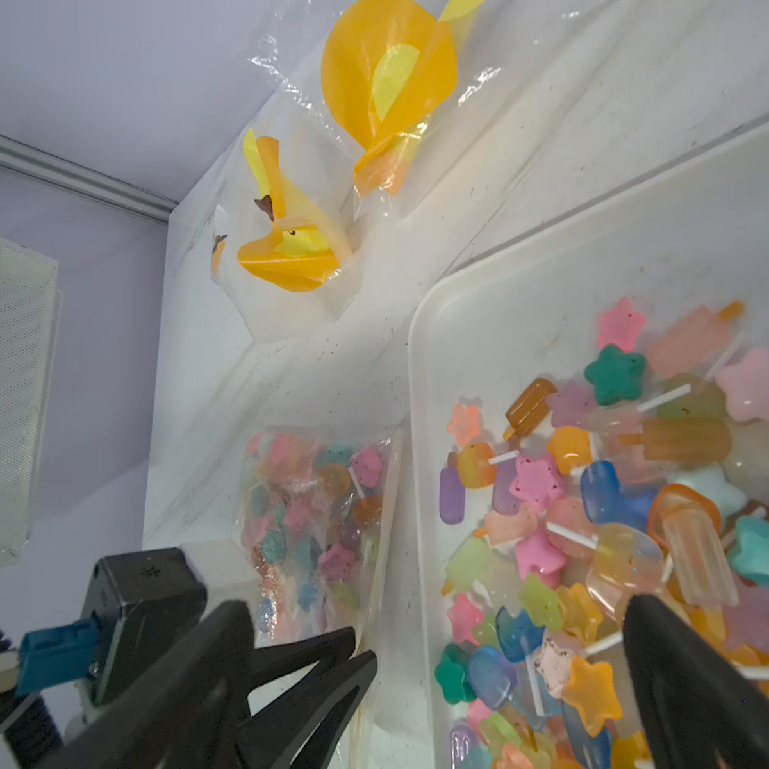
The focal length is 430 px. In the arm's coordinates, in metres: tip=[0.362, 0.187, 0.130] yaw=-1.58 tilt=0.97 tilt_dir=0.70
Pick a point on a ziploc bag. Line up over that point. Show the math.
Ziploc bag: pixel (463, 49)
Spot straight below the gripper: (598, 565)
Error right in the image ≈ -0.036 m
Error up in the image ≈ 0.214 m
Image right, in the arm's axes = (cos(yaw), sin(yaw)) = (cos(-1.58), sin(-1.58)) = (-0.009, -1.000)
Image up, in the arm's axes = (-sin(yaw), cos(yaw)) = (1.000, -0.009)
Move = error right · image right + error up · image up = -0.036 · (-0.009, -1.000) + 0.214 · (1.000, -0.009) = (0.214, 0.034) m
Target = tip + move = (0.362, 0.187) + (0.214, 0.034) = (0.576, 0.221) m
Distance to move = √(0.214² + 0.034²) = 0.217 m
Lined up before moving (within 0.02 m)? 0.217 ≥ 0.02, so no
